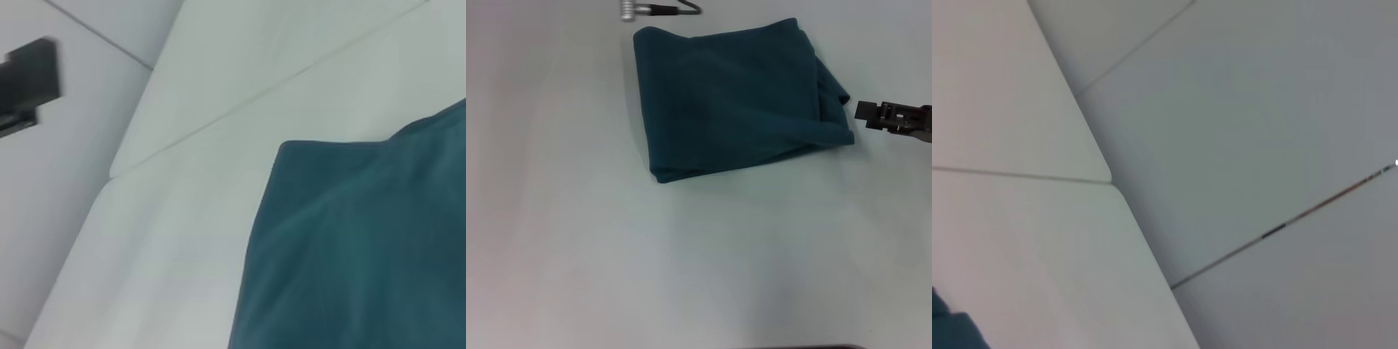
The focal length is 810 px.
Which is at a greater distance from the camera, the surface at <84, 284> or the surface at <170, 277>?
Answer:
The surface at <84, 284>.
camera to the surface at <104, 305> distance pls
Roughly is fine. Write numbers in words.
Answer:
Seventy-eight centimetres.
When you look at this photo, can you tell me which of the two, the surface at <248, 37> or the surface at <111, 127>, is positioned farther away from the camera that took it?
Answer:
The surface at <111, 127>.
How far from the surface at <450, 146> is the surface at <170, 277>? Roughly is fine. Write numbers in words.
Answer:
Thirty-two centimetres.
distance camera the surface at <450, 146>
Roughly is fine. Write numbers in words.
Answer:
Forty-two centimetres.
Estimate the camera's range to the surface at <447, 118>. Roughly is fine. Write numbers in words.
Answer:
Forty-four centimetres.
